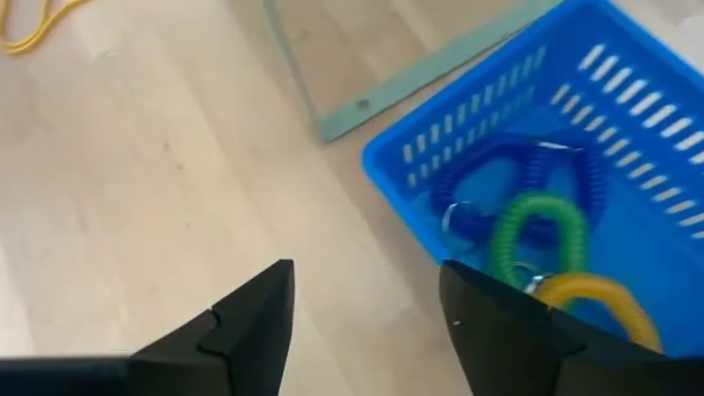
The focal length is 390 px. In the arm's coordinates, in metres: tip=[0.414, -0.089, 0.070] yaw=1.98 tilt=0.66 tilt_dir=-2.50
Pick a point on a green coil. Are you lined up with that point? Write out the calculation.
Green coil: at (533, 203)
Spot straight below the gripper: (387, 295)
Gap right in the picture ≈ 0.062 m
Gap up in the picture ≈ 0.034 m
Picture right, in the arm's axes = (cos(yaw), sin(yaw)) = (cos(1.98), sin(1.98)) = (-0.398, 0.917)
Picture up, in the arm's axes = (-sin(yaw), cos(yaw)) = (-0.917, -0.398)
Move = gap right · picture right + gap up · picture up = 0.062 · (-0.398, 0.917) + 0.034 · (-0.917, -0.398) = (-0.056, 0.043) m
Goal = tip + move = (0.414, -0.089) + (-0.056, 0.043) = (0.358, -0.046) m
Length of the move = √((-0.056)² + 0.043²) = 0.071 m
Lined up (within 0.02 m)? 0.071 ≥ 0.02, so no
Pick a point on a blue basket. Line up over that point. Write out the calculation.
Blue basket: at (583, 75)
Spot straight below the gripper: (387, 295)
Gap right in the picture ≈ 0.090 m
Gap up in the picture ≈ 0.091 m
Picture right, in the arm's axes = (cos(yaw), sin(yaw)) = (cos(1.98), sin(1.98)) = (-0.398, 0.917)
Picture up, in the arm's axes = (-sin(yaw), cos(yaw)) = (-0.917, -0.398)
Move = gap right · picture right + gap up · picture up = 0.090 · (-0.398, 0.917) + 0.091 · (-0.917, -0.398) = (-0.119, 0.046) m
Goal = tip + move = (0.414, -0.089) + (-0.119, 0.046) = (0.295, -0.043) m
Length of the move = √((-0.119)² + 0.046²) = 0.128 m
Lined up before the move (within 0.02 m)? 0.128 ≥ 0.02, so no
